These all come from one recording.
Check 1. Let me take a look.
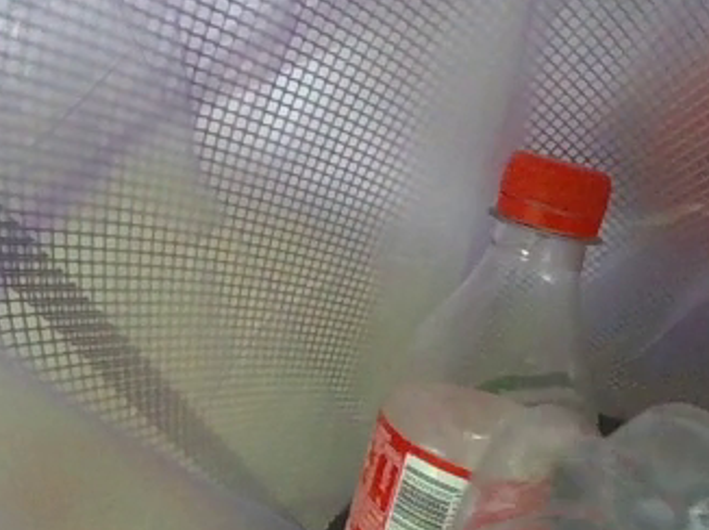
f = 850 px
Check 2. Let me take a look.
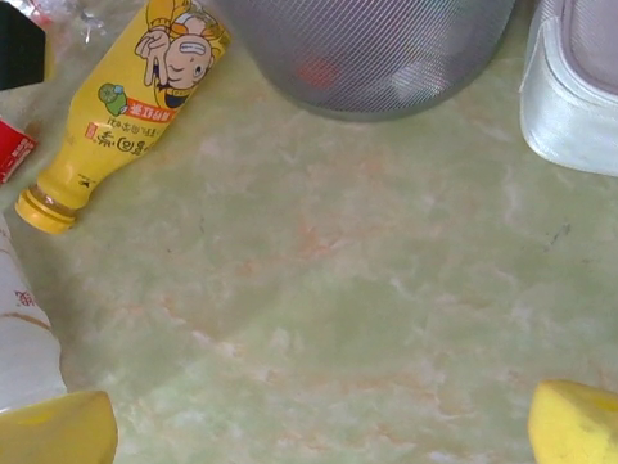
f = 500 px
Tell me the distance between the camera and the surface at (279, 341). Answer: 34.8 centimetres
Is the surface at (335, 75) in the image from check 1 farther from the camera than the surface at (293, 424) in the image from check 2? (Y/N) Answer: N
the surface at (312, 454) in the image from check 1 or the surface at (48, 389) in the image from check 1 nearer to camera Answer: the surface at (48, 389) in the image from check 1
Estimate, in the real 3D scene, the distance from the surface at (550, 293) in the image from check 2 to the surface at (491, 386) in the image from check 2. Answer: 7.0 centimetres
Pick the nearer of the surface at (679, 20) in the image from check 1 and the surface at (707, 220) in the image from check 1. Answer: the surface at (679, 20) in the image from check 1
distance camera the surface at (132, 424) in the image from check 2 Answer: 35.4 centimetres
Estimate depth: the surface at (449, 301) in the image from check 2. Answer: 33.1 centimetres
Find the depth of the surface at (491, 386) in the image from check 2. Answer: 31.2 centimetres
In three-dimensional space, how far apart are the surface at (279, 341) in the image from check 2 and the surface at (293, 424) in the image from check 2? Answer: 5.5 centimetres
